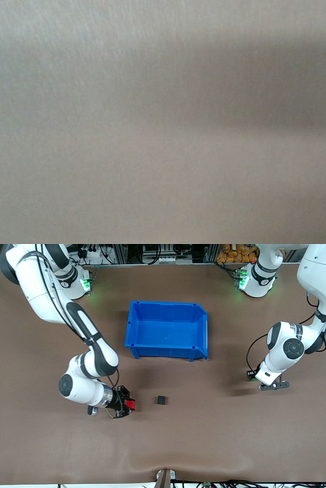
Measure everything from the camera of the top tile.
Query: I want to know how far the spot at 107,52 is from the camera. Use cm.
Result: 14.1 cm
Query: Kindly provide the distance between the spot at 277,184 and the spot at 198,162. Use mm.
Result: 27 mm
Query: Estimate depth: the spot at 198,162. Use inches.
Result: 5.6 in
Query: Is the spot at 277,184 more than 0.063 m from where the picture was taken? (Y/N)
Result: Y
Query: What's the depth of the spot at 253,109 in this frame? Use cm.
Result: 13.6 cm
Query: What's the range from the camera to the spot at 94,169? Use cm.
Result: 14.8 cm
